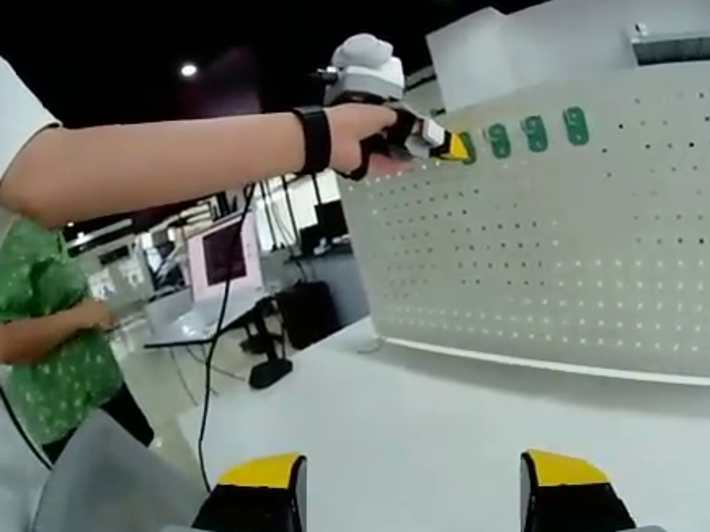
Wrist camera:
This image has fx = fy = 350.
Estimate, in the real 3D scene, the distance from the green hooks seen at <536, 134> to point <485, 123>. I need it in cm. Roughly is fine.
I get 7 cm.

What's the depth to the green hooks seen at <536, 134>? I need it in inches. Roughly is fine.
Its depth is about 14 in.

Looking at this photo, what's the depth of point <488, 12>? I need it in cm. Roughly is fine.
Approximately 219 cm.

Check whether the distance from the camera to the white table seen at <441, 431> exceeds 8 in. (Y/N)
Y

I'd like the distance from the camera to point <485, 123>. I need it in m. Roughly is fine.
The camera is 0.39 m from point <485, 123>.

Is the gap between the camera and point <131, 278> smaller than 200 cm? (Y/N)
N

